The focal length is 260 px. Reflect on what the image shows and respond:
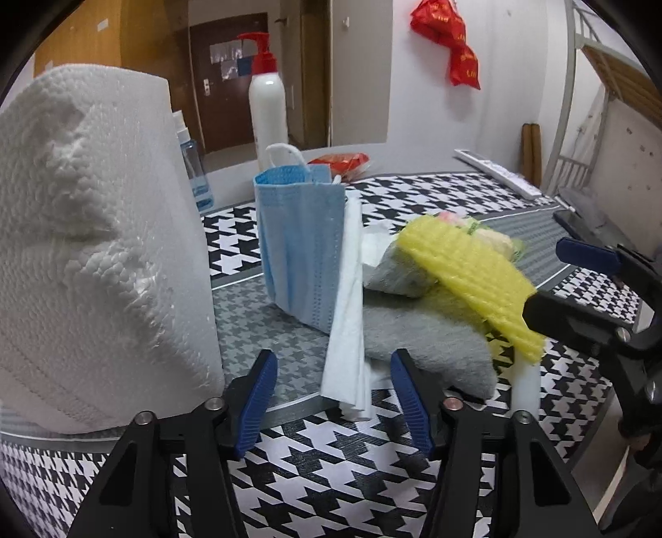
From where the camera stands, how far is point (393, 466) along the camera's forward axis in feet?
0.333

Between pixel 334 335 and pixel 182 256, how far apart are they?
8.9cm

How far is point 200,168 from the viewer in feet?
0.812

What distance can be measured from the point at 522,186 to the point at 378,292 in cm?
36.7

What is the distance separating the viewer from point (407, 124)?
3.713 ft

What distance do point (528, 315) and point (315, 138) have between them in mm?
2858

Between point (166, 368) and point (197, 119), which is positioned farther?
point (197, 119)

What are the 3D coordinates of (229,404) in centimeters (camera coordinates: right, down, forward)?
(-3.6, 4.0, 7.7)

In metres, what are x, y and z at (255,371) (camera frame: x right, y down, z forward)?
(-0.032, 0.034, 0.097)

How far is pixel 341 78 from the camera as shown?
4.366 feet

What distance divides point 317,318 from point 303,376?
0.118 ft

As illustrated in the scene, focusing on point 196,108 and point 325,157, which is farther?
point 196,108

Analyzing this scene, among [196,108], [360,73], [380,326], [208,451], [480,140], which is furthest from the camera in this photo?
[196,108]

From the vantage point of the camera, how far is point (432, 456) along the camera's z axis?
0.063 m

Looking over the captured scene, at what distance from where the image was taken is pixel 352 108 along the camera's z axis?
53.44 inches

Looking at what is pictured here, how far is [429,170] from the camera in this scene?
1.140 feet

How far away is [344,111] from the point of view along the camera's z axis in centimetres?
147.7

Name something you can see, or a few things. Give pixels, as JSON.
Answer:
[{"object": "white styrofoam block", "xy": [91, 248]}]
